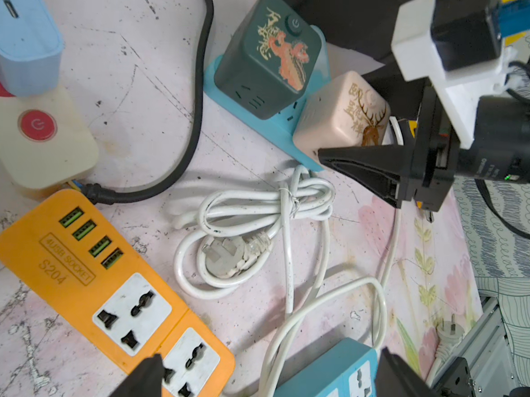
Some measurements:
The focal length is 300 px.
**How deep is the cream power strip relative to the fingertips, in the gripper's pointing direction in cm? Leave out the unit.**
10.4

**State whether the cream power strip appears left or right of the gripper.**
left

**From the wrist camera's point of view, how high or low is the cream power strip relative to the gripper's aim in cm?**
up 4.6

